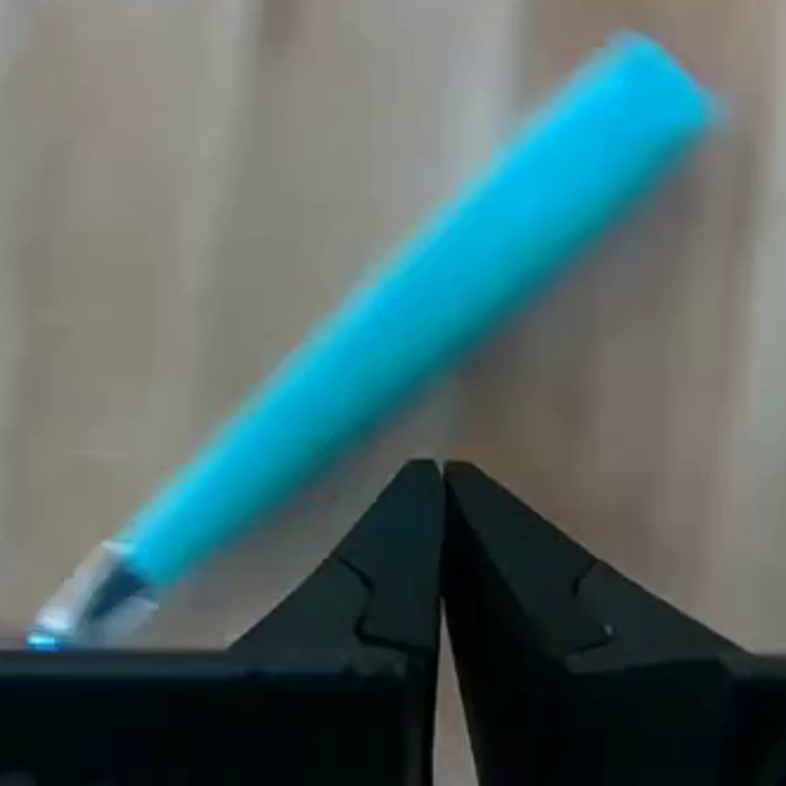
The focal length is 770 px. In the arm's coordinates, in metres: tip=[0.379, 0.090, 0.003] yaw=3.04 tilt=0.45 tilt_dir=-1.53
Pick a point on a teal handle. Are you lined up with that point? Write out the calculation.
Teal handle: at (424, 290)
Spot straight below the gripper: (451, 494)
Gap right in the picture: about -0.003 m
Gap up in the picture: about 0.032 m
Picture right, in the arm's axes = (cos(yaw), sin(yaw)) = (cos(3.04), sin(3.04)) = (-0.995, 0.101)
Picture up, in the arm's axes = (-sin(yaw), cos(yaw)) = (-0.101, -0.995)
Move = gap right * picture right + gap up * picture up = -0.003 * (-0.995, 0.101) + 0.032 * (-0.101, -0.995) = (0.000, -0.032) m
Goal = tip + move = (0.379, 0.090) + (0.000, -0.032) = (0.379, 0.058) m
Distance to move = sqrt(0.000^2 + (-0.032)^2) = 0.032 m
Lined up (within 0.02 m)? 0.032 >= 0.02, so no
